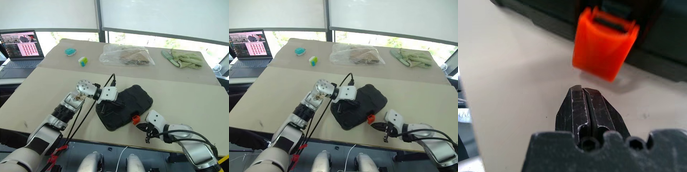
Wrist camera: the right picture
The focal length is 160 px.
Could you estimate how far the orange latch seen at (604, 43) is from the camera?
7.3 cm
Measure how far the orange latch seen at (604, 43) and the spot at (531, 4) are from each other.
5.5 cm
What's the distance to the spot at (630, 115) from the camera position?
9.7 cm
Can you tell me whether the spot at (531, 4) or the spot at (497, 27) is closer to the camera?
the spot at (531, 4)
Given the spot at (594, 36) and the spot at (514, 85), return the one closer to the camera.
the spot at (594, 36)
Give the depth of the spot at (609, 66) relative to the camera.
8.0 cm
